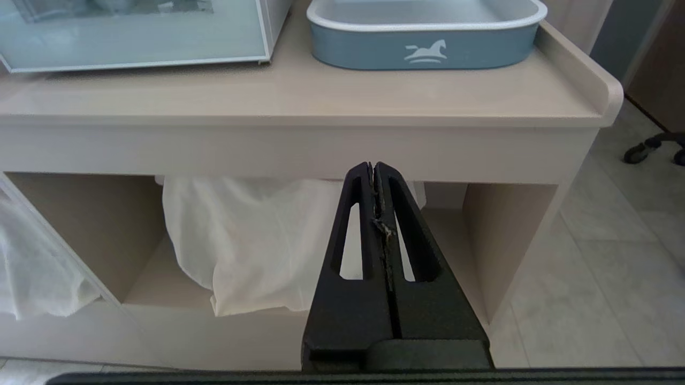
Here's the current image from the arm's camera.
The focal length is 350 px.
Depth comparison between the spot at (166, 63) and the spot at (547, 355): which is farther? spot at (547, 355)
Please report the distance between the lens and the spot at (113, 297). [inches] Digits only. 29.9
Between the spot at (342, 163) and the spot at (73, 245), what's the distance in inches? Digits only. 22.5
between the spot at (632, 124) and the spot at (112, 331) which is further from camera spot at (632, 124)
Give me the depth of the spot at (73, 245). [inches] Digits only. 25.7
how far is the spot at (632, 124) from the spot at (113, 297) in real life
[inches] Digits only. 90.0
Give an estimate of the distance between the spot at (166, 63) and the spot at (547, 355). [inches] Digits only. 49.6
